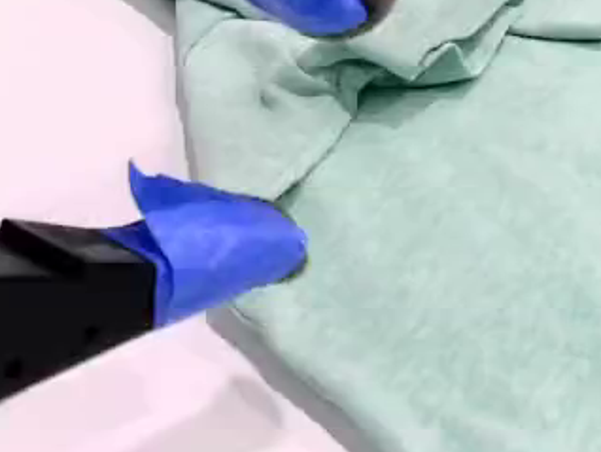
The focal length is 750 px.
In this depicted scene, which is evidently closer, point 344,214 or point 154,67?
point 344,214

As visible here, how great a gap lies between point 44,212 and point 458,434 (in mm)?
86

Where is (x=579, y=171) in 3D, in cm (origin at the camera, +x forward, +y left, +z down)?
(13.2, -5.1, -1.0)

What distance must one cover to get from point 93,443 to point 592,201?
0.089m

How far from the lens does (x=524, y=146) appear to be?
139mm

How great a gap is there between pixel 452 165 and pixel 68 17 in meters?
0.115

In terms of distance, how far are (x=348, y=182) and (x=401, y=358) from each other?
3.9 cm

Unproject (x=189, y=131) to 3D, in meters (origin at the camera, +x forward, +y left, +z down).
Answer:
(0.148, 0.021, -0.018)

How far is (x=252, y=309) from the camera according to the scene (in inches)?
4.58

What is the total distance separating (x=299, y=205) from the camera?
13.3cm

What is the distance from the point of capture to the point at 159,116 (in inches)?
6.31

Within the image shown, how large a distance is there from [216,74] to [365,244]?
5.7 centimetres

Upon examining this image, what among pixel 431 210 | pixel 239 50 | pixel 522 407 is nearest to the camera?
pixel 522 407

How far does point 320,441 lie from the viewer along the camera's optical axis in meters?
0.101

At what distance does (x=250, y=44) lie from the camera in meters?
0.164

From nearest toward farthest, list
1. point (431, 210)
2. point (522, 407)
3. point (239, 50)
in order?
point (522, 407) < point (431, 210) < point (239, 50)

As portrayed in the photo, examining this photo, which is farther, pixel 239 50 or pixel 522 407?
pixel 239 50

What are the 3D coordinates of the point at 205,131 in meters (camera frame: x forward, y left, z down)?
(0.146, 0.018, -0.018)

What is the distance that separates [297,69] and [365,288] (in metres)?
0.058

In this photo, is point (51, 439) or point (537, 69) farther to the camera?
point (537, 69)

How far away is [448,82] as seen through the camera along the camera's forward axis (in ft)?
0.512

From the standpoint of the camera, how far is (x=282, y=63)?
0.517 feet

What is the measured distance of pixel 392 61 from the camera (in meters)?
0.149
